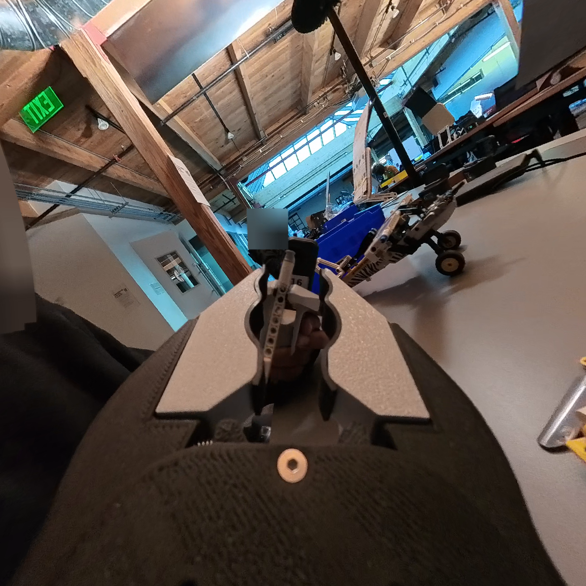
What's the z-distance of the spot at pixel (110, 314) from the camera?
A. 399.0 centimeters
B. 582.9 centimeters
A
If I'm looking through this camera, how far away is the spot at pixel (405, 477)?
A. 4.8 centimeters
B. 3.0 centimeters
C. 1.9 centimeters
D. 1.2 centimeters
A
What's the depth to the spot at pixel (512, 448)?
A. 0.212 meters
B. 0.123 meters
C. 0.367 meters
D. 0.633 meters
B
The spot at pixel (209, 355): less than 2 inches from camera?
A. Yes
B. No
B
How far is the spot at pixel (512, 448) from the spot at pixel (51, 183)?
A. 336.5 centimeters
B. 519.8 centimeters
B
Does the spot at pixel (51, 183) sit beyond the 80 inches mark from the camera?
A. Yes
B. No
A
